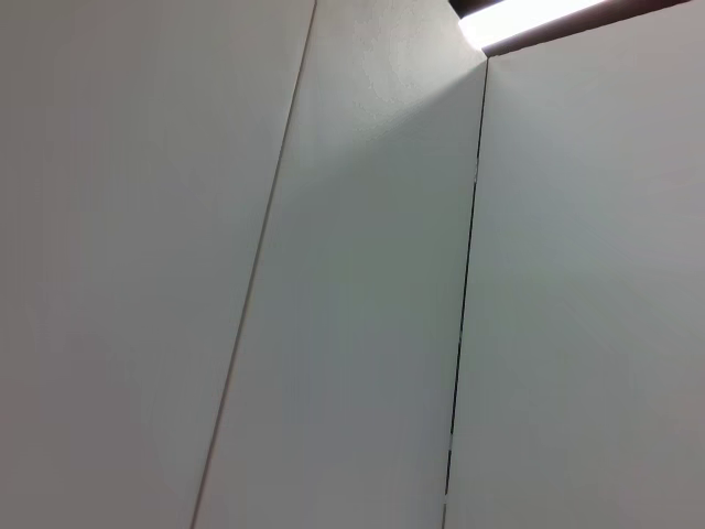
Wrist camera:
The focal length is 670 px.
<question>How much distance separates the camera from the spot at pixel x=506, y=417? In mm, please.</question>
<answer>The spot at pixel x=506, y=417 is at a depth of 825mm.</answer>
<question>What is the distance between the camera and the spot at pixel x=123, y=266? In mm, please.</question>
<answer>Measured from the camera, the spot at pixel x=123, y=266 is 510mm away.</answer>
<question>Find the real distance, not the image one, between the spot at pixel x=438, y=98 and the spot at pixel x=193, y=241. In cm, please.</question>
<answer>The distance of the spot at pixel x=438, y=98 from the spot at pixel x=193, y=241 is about 50.2cm.</answer>
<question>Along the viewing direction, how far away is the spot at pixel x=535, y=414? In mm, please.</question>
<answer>Looking through the camera, the spot at pixel x=535, y=414 is about 803mm away.</answer>
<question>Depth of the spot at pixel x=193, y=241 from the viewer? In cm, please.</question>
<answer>The range from the camera to the spot at pixel x=193, y=241 is 56.4cm.</answer>
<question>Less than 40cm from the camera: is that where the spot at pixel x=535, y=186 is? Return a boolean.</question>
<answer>False</answer>
